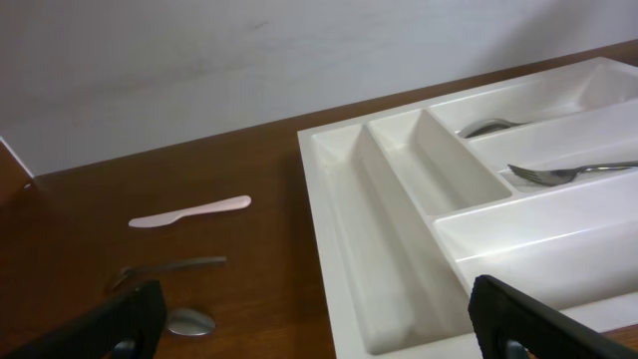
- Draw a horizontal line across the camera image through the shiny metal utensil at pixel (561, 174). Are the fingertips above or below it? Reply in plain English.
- The fingertips appear below the shiny metal utensil at pixel (561, 174) in the camera image.
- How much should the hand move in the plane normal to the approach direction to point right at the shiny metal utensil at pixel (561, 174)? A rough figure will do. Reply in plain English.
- To center the shiny metal utensil at pixel (561, 174) on the tool axis, the gripper moves 26 cm to the right and 7 cm down.
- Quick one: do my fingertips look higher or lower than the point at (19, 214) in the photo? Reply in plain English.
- The fingertips are lower in the photo.
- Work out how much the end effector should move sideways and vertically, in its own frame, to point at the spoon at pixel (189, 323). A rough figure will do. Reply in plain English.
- To center the spoon at pixel (189, 323) on the tool axis, the gripper moves 11 cm to the left and 16 cm down.
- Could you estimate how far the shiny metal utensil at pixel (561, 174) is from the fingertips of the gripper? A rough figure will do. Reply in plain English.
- The Euclidean distance from the gripper fingertips to the shiny metal utensil at pixel (561, 174) is 36 cm.
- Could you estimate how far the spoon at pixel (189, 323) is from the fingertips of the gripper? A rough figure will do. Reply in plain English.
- The Euclidean distance from the gripper fingertips to the spoon at pixel (189, 323) is 23 cm.
